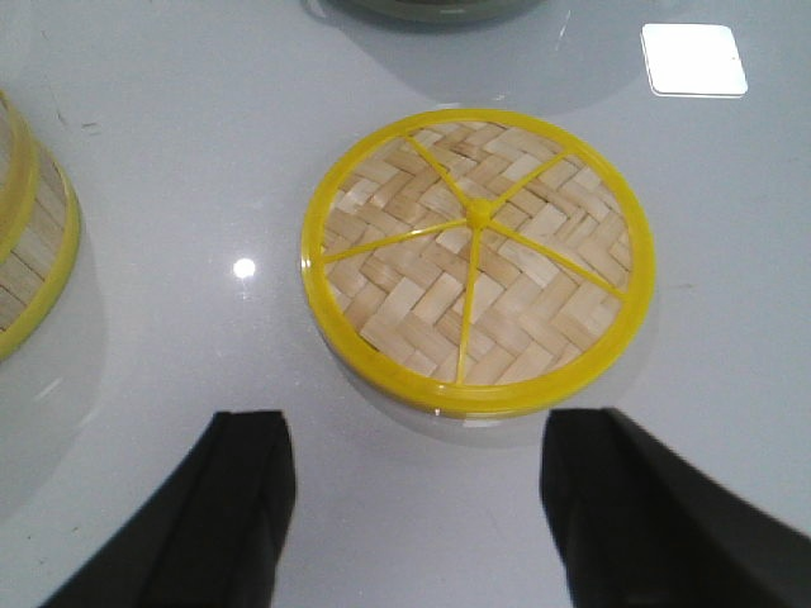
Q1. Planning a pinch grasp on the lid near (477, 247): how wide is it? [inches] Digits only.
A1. 8.5

